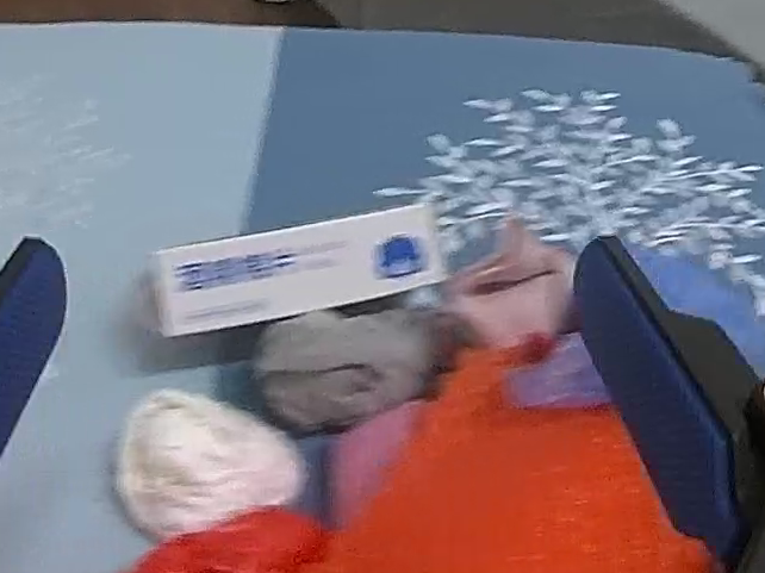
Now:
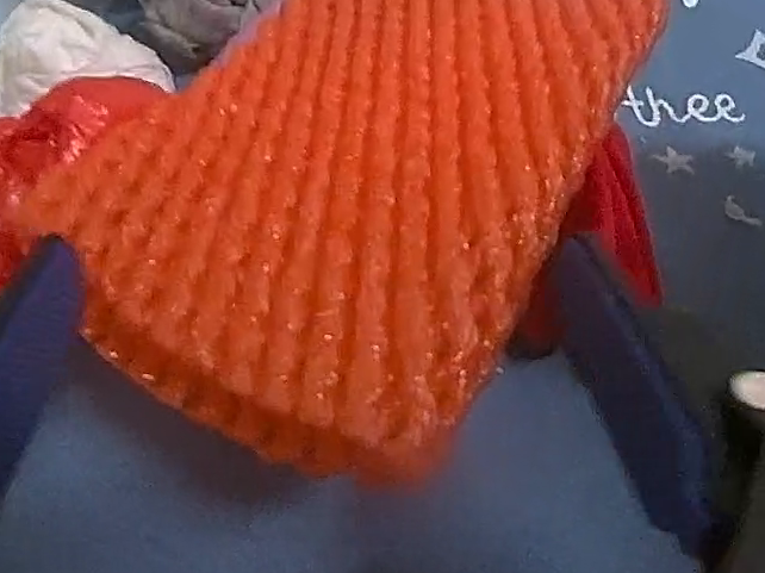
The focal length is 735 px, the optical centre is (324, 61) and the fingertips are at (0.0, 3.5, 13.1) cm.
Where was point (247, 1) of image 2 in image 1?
[372, 389]
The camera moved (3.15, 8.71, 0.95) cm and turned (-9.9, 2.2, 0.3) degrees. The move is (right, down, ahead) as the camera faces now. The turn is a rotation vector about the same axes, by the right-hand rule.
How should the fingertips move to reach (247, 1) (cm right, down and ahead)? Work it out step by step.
Match in image 1: (372, 389)
Lens distortion: too large to triangulate
Estimated depth ≈ 23.1 cm
Right of the camera = (x - centre x) * depth / focal length = (247 - 324) * 23.1 / 735 = -2.4 cm
Down from the camera = (y - centre y) * depth / focal length = (1 - 61) * 23.1 / 735 = -1.9 cm
From the fingertips = (right, down, depth) - fingertips = (-2.4, -1.9, 23.1) - (0.0, 3.5, 13.1) = (-2.4, -5.4, 10.0) cm
Is that point where the fingertips would close? no
